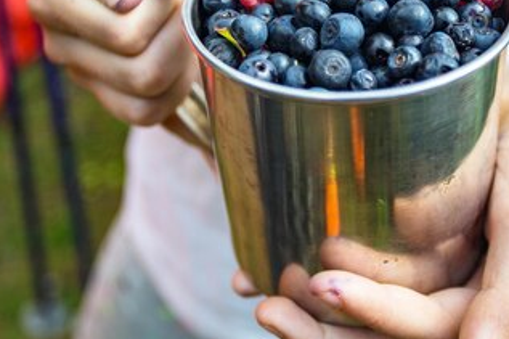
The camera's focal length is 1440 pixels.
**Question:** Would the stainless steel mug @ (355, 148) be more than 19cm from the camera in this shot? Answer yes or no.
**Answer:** yes

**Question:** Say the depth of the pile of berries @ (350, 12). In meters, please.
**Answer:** 0.40m

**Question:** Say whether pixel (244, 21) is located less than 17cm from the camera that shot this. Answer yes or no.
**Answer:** no

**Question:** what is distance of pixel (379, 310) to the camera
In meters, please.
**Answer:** 0.40m

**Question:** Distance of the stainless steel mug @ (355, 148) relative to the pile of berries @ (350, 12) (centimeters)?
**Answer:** 4cm

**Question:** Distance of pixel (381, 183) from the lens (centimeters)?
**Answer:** 40cm

